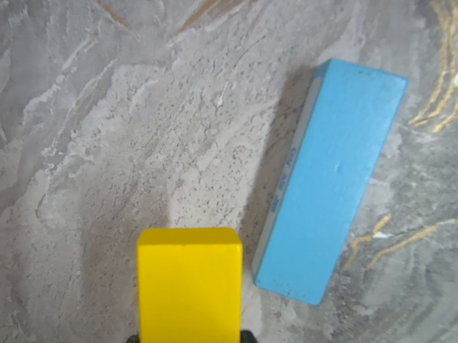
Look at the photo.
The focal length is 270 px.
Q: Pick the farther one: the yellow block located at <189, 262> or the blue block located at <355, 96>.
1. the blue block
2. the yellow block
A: 1
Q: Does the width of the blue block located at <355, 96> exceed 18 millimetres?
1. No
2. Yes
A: 2
